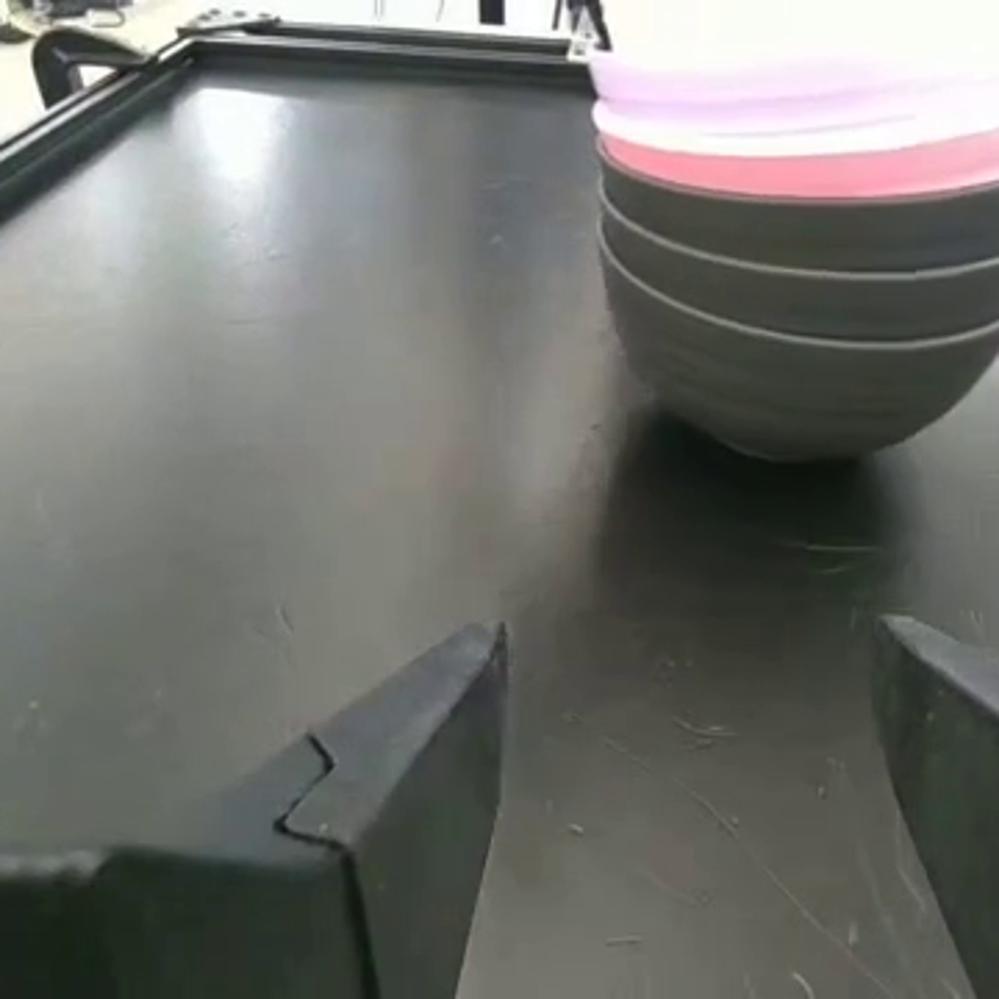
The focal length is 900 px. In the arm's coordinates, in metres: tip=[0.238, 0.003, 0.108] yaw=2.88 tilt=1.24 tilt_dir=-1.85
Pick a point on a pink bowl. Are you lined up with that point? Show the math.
Pink bowl: at (886, 162)
Going straight down, the gripper lands: below the image
Gap right in the image ≈ 0.057 m
Gap up in the image ≈ 0.154 m
Image right, in the arm's axes = (cos(yaw), sin(yaw)) = (cos(2.88), sin(2.88)) = (-0.966, 0.259)
Image up, in the arm's axes = (-sin(yaw), cos(yaw)) = (-0.259, -0.966)
Move = gap right * image right + gap up * image up = 0.057 * (-0.966, 0.259) + 0.154 * (-0.259, -0.966) = (-0.095, -0.134) m
Target = tip + move = (0.238, 0.003) + (-0.095, -0.134) = (0.143, -0.131) m
Length of the move = sqrt((-0.095)^2 + (-0.134)^2) = 0.164 m
Lined up (within 0.02 m)? 0.164 >= 0.02, so no
